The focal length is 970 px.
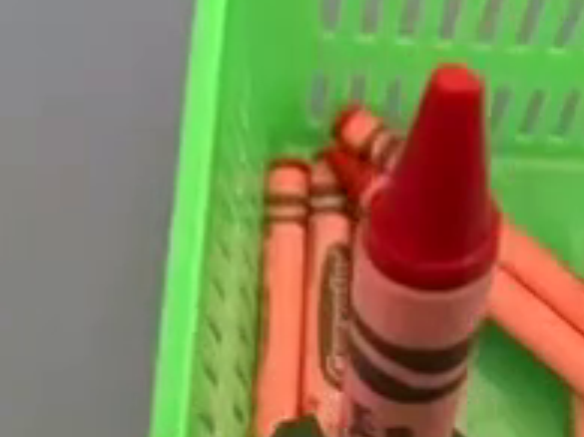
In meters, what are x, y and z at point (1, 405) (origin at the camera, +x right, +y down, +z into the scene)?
(-0.056, 0.036, 0.186)

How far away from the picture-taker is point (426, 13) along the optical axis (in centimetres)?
17.5

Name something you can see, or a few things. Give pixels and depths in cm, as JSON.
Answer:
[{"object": "green tray", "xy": [217, 321], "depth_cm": 14.9}, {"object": "red crayon", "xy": [405, 306], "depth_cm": 6.7}]

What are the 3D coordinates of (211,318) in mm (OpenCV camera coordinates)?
(-12, 15, 145)

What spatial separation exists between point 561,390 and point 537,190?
42mm

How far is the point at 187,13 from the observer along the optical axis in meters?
0.224

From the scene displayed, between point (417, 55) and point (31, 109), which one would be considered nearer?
point (417, 55)

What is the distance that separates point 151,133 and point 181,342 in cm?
8.8

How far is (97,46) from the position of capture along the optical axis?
219 millimetres

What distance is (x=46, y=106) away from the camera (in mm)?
213

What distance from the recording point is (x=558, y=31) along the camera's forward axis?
17.8 cm

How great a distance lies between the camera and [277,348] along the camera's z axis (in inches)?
7.01

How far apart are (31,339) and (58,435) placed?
0.020 meters

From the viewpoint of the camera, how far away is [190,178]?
14.2 centimetres

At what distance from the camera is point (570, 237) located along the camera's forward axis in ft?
0.662

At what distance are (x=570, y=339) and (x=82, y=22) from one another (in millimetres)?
125
